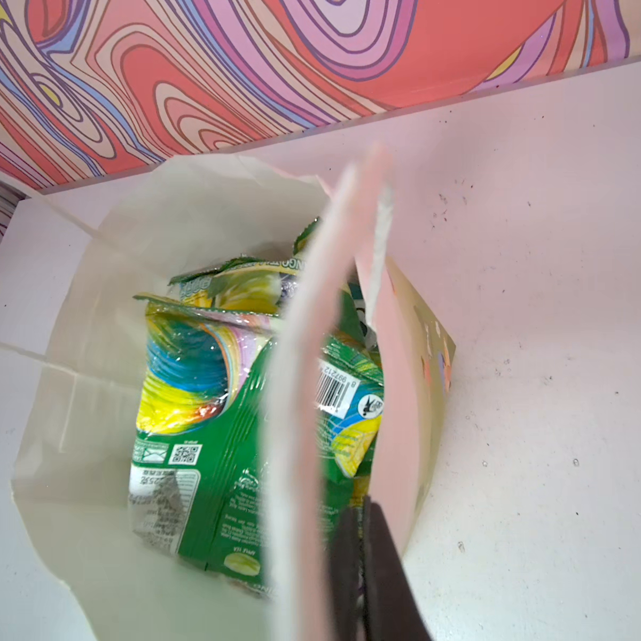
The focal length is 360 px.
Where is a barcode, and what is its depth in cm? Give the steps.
Location: (338, 385)
Edges: (322, 411), (341, 370)
Apparent size = sqrt((341 - 322)^2 + (411 - 370)^2) = 45 px
Real size ≈ 1.9 cm
Depth = focal length * real size / apparent size = 360 * 1.9 / 45 = 15.2 cm
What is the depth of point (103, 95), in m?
0.563
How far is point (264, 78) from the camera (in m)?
0.532
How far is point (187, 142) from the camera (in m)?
0.631
